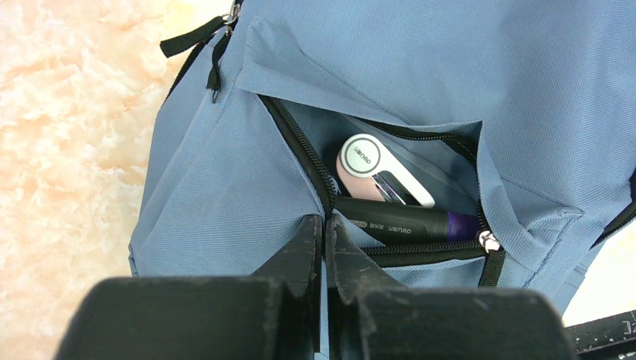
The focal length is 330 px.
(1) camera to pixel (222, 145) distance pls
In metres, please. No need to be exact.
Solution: I'd estimate 0.19m.
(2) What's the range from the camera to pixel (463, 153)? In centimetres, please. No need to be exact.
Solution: Estimated at 19cm.
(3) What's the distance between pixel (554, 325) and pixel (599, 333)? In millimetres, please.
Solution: Around 407mm.
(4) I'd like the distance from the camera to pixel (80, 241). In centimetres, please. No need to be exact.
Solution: About 31cm from the camera.
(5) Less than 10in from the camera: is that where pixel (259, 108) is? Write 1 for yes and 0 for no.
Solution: 1
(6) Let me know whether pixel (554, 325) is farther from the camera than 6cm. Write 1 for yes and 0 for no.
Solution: 0
